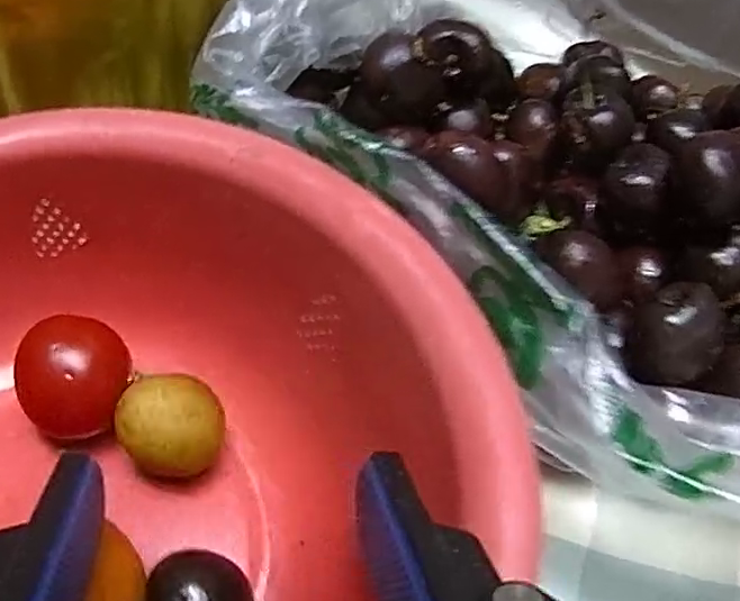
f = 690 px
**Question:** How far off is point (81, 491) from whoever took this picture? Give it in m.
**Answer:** 0.099

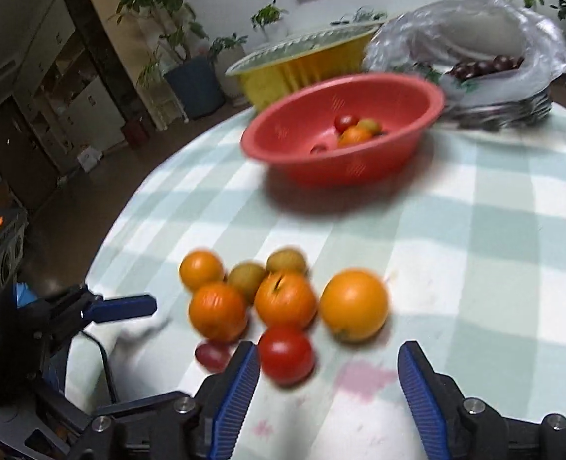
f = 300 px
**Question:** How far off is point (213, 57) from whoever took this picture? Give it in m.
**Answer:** 2.016

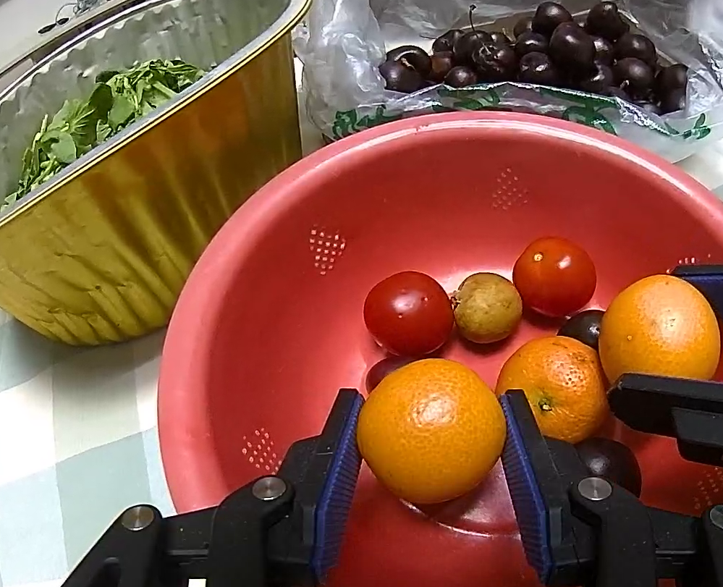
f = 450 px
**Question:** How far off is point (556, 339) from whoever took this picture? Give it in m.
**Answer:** 0.128

